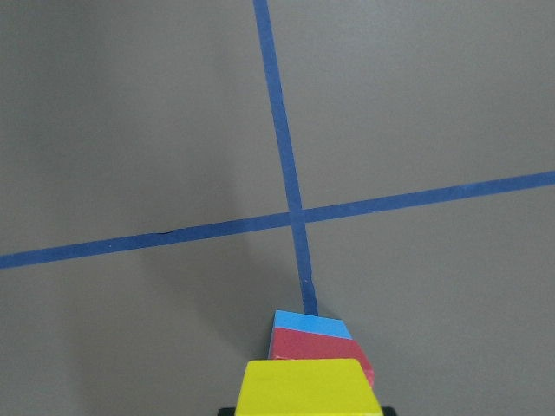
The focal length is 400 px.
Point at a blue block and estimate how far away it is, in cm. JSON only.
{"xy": [310, 324], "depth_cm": 27.1}
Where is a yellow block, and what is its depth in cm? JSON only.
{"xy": [299, 387], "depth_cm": 15.0}
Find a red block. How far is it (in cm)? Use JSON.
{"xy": [291, 344], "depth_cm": 22.9}
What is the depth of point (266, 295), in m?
0.293
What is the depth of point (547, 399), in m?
0.295
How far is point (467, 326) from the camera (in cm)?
29.4
